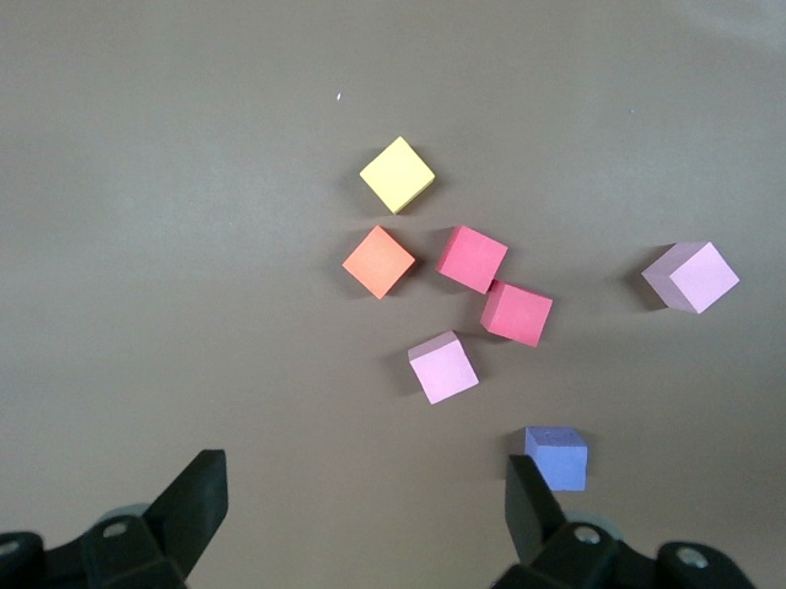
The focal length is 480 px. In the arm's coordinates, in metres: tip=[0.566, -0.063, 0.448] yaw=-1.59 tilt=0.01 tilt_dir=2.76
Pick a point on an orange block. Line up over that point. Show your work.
Orange block: pixel (377, 263)
Spot straight below the gripper: (390, 315)
Gap right in the picture ≈ -0.012 m
Gap up in the picture ≈ 0.068 m
Picture right, in the arm's axes = (cos(yaw), sin(yaw)) = (cos(-1.59), sin(-1.59)) = (-0.019, -1.000)
Picture up, in the arm's axes = (-sin(yaw), cos(yaw)) = (1.000, -0.019)
Move = gap right * picture right + gap up * picture up = -0.012 * (-0.019, -1.000) + 0.068 * (1.000, -0.019) = (0.068, 0.011) m
Goal = tip + move = (0.566, -0.063) + (0.068, 0.011) = (0.634, -0.052) m
Length of the move = sqrt(0.068^2 + 0.011^2) = 0.069 m
Already lined up (within 0.02 m)? 0.069 >= 0.02, so no
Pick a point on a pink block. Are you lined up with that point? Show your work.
Pink block: pixel (470, 260)
Spot straight below the gripper: (390, 315)
Gap right in the picture ≈ 0.096 m
Gap up in the picture ≈ 0.069 m
Picture right, in the arm's axes = (cos(yaw), sin(yaw)) = (cos(-1.59), sin(-1.59)) = (-0.019, -1.000)
Picture up, in the arm's axes = (-sin(yaw), cos(yaw)) = (1.000, -0.019)
Move = gap right * picture right + gap up * picture up = 0.096 * (-0.019, -1.000) + 0.069 * (1.000, -0.019) = (0.067, -0.097) m
Goal = tip + move = (0.566, -0.063) + (0.067, -0.097) = (0.633, -0.160) m
Length of the move = sqrt(0.067^2 + (-0.097)^2) = 0.118 m
Lined up (within 0.02 m)? 0.118 >= 0.02, so no
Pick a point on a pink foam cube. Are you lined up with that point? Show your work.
Pink foam cube: pixel (517, 312)
Spot straight below the gripper: (390, 315)
Gap right in the picture ≈ 0.150 m
Gap up in the picture ≈ 0.008 m
Picture right, in the arm's axes = (cos(yaw), sin(yaw)) = (cos(-1.59), sin(-1.59)) = (-0.019, -1.000)
Picture up, in the arm's axes = (-sin(yaw), cos(yaw)) = (1.000, -0.019)
Move = gap right * picture right + gap up * picture up = 0.150 * (-0.019, -1.000) + 0.008 * (1.000, -0.019) = (0.005, -0.150) m
Goal = tip + move = (0.566, -0.063) + (0.005, -0.150) = (0.571, -0.213) m
Length of the move = sqrt(0.005^2 + (-0.150)^2) = 0.150 m
Lined up (within 0.02 m)? 0.150 >= 0.02, so no
